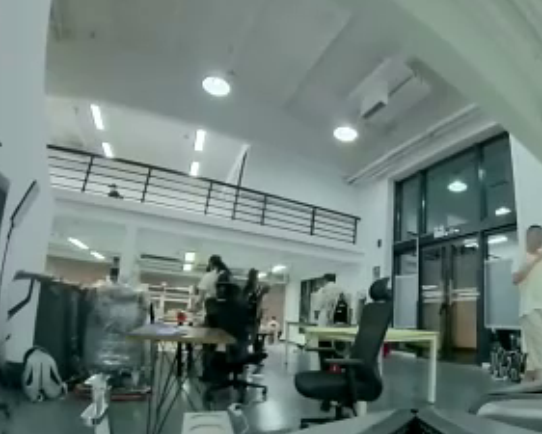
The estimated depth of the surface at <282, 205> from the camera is 6.931 m.
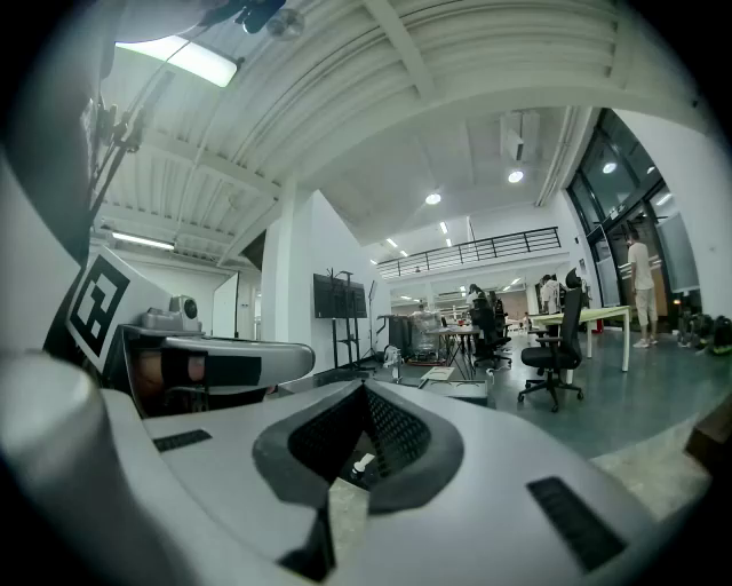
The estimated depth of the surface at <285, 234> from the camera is 1.443 m.
